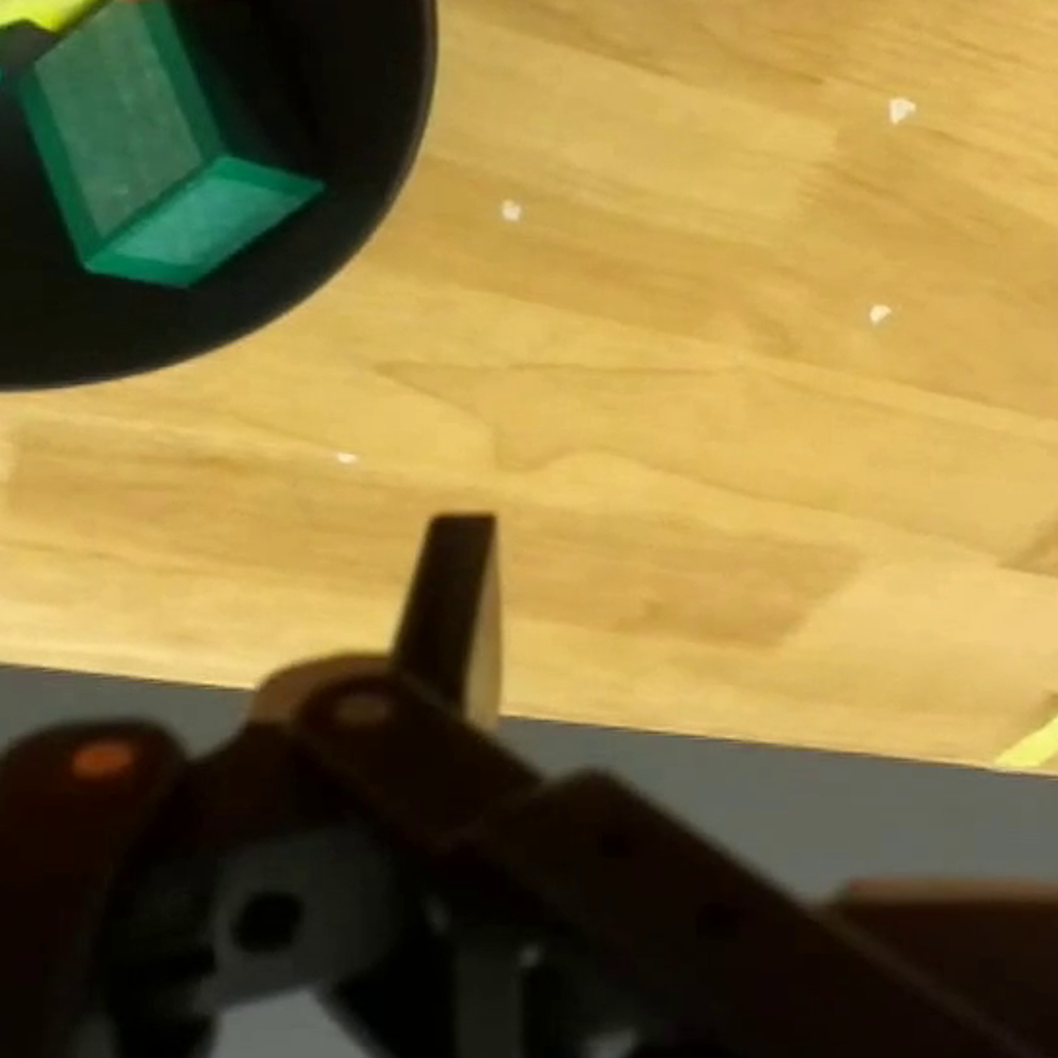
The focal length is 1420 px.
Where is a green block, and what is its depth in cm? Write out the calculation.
Position in the image: (171, 181)
Edges: (89, 19), (222, 260)
Span in the image = √((222 − 89)² + (260 − 19)²) = 275 px
Physical span ≈ 4.7 cm
Distance = focal length × physical span ÷ span in the image = 1420 × 4.7 ÷ 275 = 24.3 cm
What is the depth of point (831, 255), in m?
0.360
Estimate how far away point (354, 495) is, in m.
0.422
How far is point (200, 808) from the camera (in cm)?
10.8
